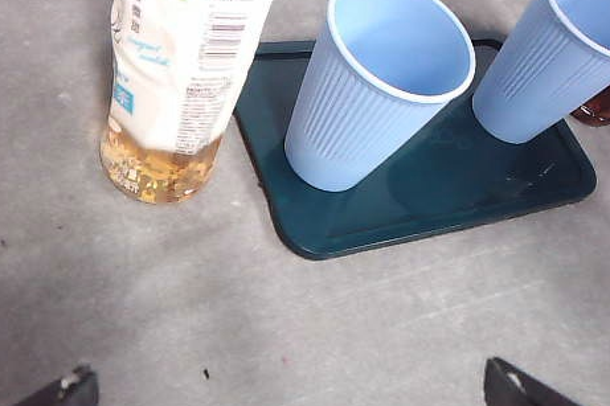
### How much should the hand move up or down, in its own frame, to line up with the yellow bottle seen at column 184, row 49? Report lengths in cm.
up: 5.6 centimeters

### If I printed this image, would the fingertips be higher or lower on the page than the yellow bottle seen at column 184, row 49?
lower

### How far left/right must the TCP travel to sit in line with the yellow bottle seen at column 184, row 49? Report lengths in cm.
left: 4.6 centimeters

